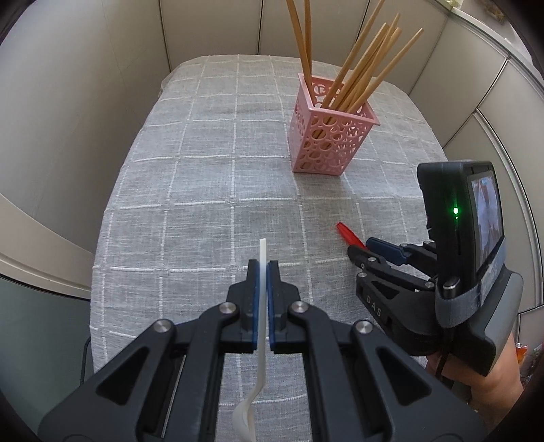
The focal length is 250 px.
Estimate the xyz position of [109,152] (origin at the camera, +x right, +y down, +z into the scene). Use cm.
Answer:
(-40.5, -16.5, 43.8)

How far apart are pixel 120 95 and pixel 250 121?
1.490 feet

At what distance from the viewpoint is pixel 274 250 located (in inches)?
7.96

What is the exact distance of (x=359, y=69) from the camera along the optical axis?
0.178 m

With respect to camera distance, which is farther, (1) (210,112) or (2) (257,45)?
(2) (257,45)

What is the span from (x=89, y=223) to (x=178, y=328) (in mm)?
494

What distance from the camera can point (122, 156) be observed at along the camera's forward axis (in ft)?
1.649

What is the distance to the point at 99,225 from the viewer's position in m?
0.416

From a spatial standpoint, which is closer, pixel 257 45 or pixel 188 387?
pixel 188 387

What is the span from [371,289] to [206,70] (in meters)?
0.441

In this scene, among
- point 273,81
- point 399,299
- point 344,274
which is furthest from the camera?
point 273,81

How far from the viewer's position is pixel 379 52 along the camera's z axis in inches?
5.97

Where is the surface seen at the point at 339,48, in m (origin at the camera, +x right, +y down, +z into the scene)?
(0.316, -0.674, 0.615)

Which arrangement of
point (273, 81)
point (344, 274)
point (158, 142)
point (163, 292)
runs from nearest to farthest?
point (163, 292) < point (344, 274) < point (158, 142) < point (273, 81)

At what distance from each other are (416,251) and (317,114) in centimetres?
15.5

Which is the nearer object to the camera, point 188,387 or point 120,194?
point 188,387

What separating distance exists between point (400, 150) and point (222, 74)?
35.0 cm

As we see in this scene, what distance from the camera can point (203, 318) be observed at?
63 millimetres

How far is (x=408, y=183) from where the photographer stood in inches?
10.28

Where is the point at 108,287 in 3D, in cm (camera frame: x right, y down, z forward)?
(-15.6, 7.4, 16.5)

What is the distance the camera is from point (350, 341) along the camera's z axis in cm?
5.6

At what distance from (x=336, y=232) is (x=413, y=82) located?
1.066 metres

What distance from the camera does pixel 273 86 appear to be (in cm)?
32.5
